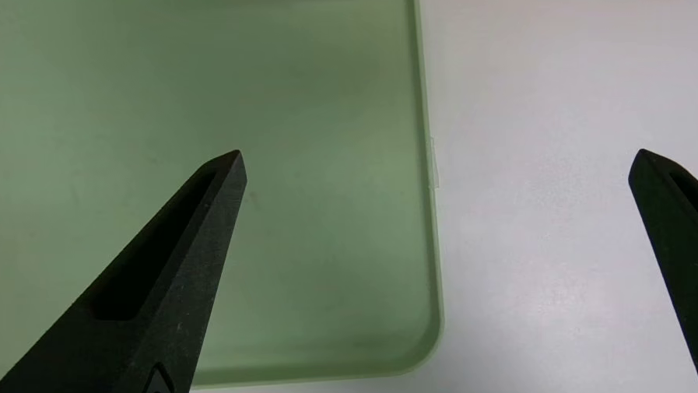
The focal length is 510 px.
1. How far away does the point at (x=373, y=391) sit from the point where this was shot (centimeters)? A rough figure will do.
Roughly 32 centimeters.
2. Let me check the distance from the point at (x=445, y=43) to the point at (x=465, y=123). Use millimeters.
Just about 49 millimeters.
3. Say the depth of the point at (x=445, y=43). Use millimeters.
Its depth is about 296 millimeters.
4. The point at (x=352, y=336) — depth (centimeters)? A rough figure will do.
That's 32 centimeters.
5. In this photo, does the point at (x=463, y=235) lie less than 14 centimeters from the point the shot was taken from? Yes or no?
no
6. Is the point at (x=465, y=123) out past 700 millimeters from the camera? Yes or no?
no
